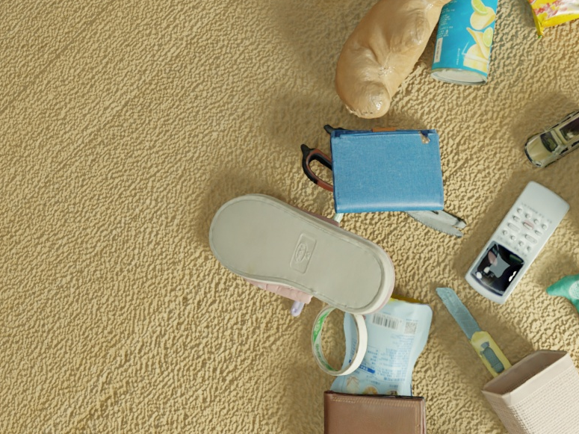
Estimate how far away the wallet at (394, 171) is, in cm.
82.2
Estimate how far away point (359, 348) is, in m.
0.818
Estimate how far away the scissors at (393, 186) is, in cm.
84.6
